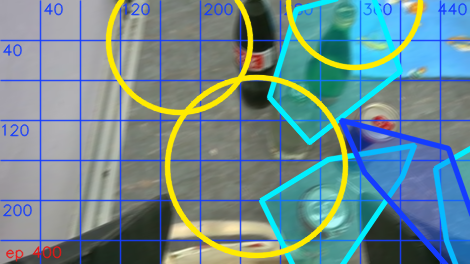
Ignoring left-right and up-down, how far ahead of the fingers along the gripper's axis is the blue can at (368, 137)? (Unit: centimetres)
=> 18.2 cm.
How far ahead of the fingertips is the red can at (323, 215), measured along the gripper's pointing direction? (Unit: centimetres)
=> 10.1 cm.
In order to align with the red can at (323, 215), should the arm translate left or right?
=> Right.
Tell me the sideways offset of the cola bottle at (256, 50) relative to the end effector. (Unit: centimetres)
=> 1.1 cm left.
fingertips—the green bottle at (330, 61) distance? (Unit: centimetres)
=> 34.1 cm.
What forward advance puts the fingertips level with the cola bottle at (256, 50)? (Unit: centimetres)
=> 28.0 cm.
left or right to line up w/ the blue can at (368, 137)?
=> Right.
